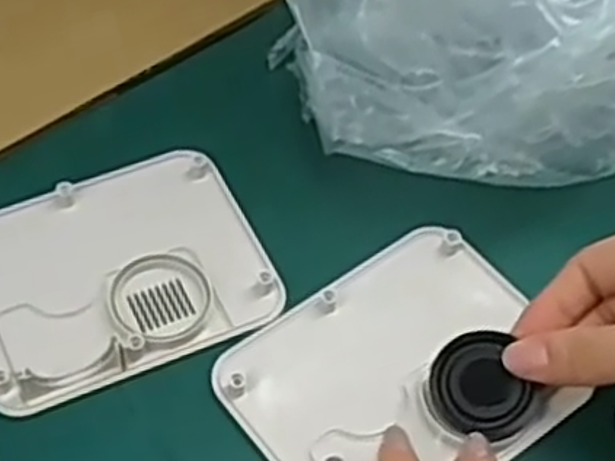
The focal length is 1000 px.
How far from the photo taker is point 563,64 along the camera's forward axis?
1.299ft

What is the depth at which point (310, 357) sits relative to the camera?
394mm

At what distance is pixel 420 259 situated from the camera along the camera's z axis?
0.425m

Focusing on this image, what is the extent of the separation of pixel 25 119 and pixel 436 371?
0.716 feet

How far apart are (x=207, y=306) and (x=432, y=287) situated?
9.3 cm

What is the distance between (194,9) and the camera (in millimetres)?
494

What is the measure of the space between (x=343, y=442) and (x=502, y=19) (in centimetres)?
18.3

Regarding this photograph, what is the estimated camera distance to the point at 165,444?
37.2cm

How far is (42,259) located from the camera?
0.413 metres

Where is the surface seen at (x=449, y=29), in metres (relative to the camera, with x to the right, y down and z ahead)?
(0.058, -0.083, 0.432)

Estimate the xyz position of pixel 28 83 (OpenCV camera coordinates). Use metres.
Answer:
(-0.131, -0.068, 0.461)

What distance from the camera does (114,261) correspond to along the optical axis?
1.364 feet

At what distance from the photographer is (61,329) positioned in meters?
0.392

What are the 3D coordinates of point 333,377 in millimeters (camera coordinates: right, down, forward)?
(9, 57, 391)

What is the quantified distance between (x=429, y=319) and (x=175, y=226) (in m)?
0.113

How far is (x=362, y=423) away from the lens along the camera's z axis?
0.380m
